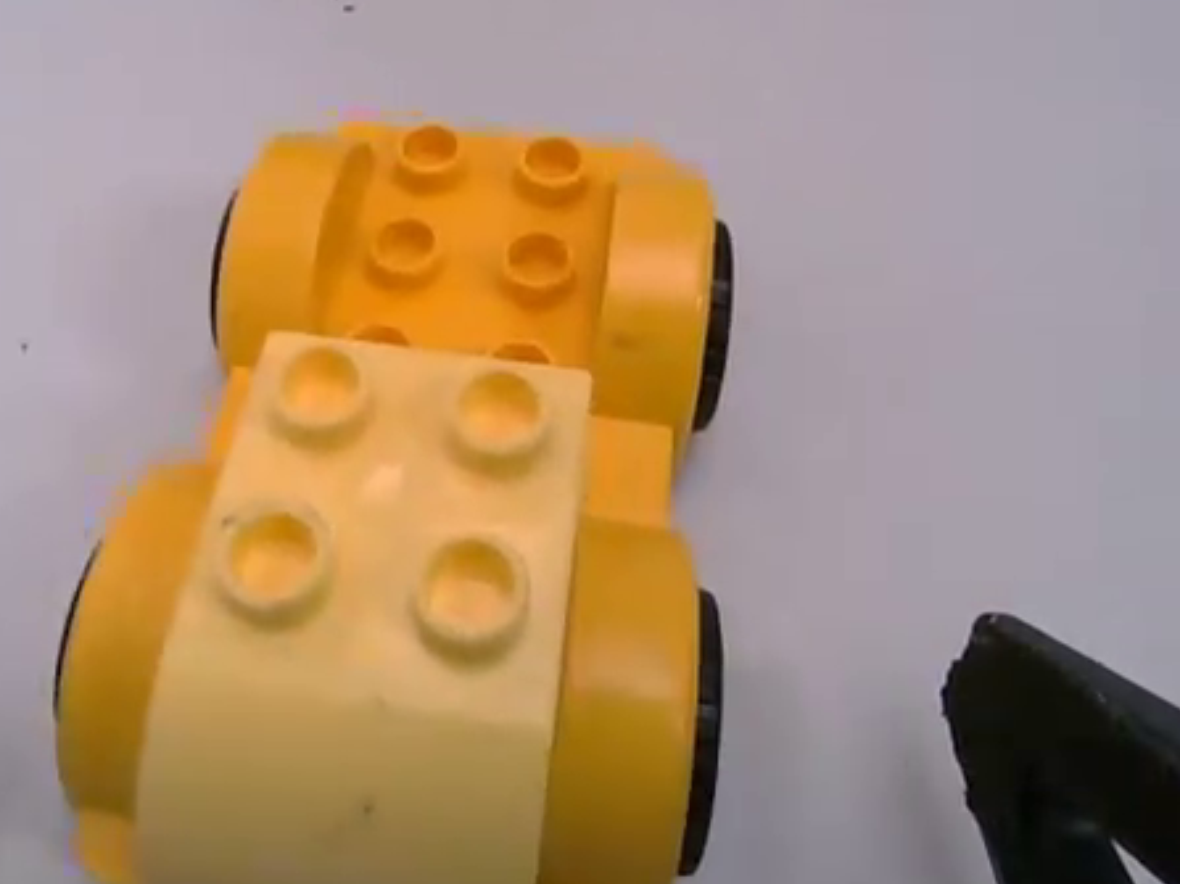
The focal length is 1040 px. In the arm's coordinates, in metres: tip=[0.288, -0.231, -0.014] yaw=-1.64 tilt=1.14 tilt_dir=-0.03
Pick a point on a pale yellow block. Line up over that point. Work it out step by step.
Pale yellow block: pixel (397, 629)
Going straight down, the gripper lands at: (450, 668)
Error right in the image ≈ -0.003 m
Error up in the image ≈ -0.001 m
Image right, in the arm's axes = (cos(yaw), sin(yaw)) = (cos(-1.64), sin(-1.64)) = (-0.069, -0.998)
Image up, in the arm's axes = (-sin(yaw), cos(yaw)) = (0.998, -0.069)
Move = error right * image right + error up * image up = -0.003 * (-0.069, -0.998) + (-0.001) * (0.998, -0.069) = (-0.001, 0.003) m
Target = tip + move = (0.288, -0.231) + (-0.001, 0.003) = (0.287, -0.228) m
Distance to move = sqrt((-0.001)^2 + 0.003^2) = 0.003 m
Lined up before the move (within 0.02 m)? 0.003 < 0.02, so yes
